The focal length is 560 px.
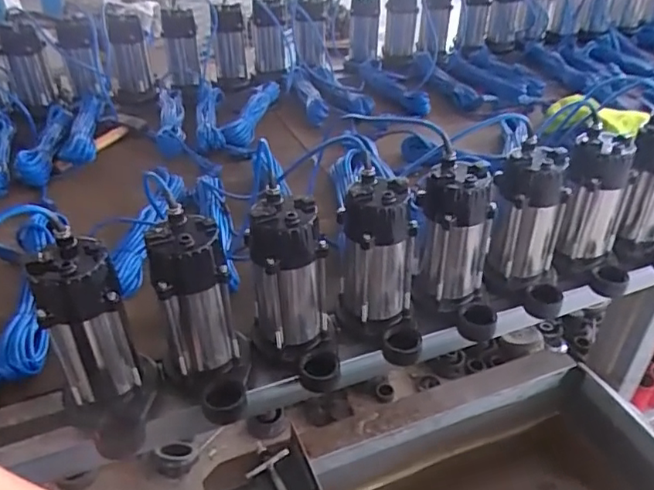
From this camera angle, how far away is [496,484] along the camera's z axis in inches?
34.42

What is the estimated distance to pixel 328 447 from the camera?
0.694 metres

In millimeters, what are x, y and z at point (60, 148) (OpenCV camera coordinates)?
(-603, -220, 1261)

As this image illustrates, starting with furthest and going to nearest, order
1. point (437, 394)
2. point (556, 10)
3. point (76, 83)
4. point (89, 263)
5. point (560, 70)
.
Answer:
point (556, 10) > point (560, 70) > point (76, 83) > point (437, 394) > point (89, 263)

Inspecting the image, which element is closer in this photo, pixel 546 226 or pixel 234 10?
pixel 546 226

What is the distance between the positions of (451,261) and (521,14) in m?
1.309

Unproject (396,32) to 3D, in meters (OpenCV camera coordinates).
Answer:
(0.212, -0.645, 1.685)

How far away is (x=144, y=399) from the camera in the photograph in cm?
71.7

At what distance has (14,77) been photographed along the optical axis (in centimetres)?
135.1

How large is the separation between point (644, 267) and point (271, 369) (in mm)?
661

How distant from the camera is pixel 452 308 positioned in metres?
0.847

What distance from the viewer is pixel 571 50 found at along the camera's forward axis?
1661 millimetres

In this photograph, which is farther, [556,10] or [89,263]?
[556,10]

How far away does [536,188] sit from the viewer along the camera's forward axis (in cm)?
80.0

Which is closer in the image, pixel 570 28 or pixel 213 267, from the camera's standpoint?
pixel 213 267

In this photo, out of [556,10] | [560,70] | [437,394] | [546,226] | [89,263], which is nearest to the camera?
[89,263]

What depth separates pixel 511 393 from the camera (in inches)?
30.39

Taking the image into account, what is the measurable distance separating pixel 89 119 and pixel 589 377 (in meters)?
1.224

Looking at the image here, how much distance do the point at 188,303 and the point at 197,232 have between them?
0.282 feet

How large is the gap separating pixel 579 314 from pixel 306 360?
4.381 feet

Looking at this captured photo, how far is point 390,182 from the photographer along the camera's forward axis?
748 millimetres

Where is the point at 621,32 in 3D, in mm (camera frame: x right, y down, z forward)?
(983, -710, 1856)

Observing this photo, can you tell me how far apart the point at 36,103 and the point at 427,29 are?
1.116m
